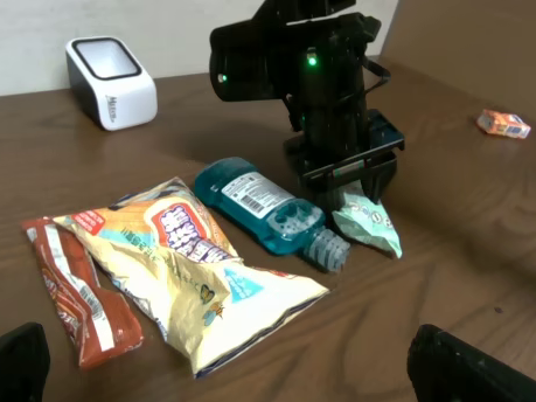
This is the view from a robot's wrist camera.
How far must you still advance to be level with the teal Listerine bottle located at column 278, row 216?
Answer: 10.1in
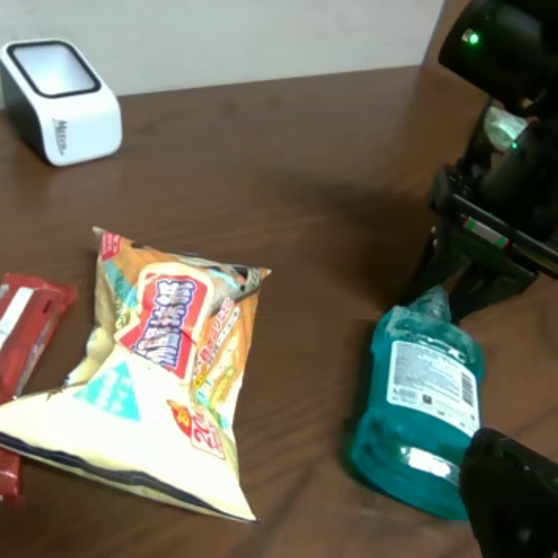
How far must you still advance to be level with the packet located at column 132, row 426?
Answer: 4.5in
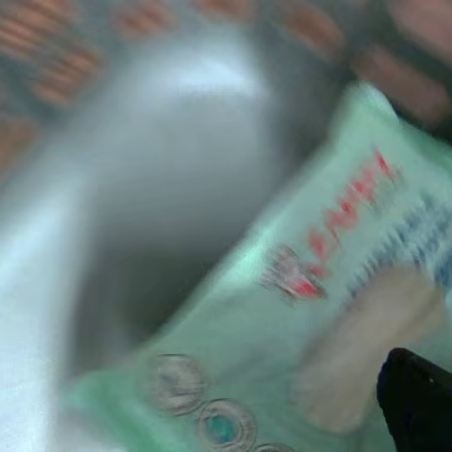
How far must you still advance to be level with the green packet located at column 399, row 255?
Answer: 0.8in
